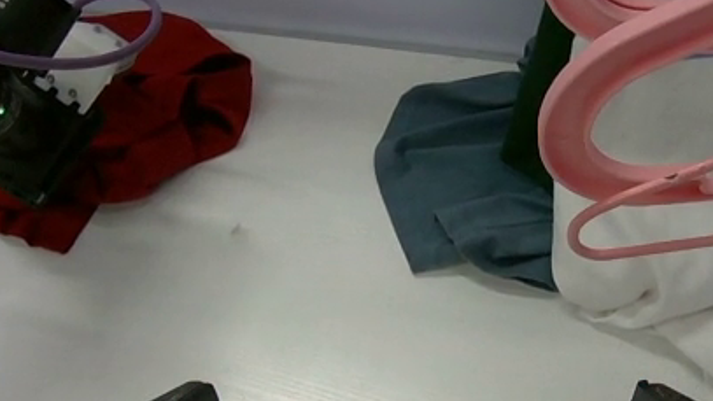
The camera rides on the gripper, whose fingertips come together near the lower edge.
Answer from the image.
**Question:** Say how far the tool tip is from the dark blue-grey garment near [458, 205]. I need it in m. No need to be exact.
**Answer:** 0.43

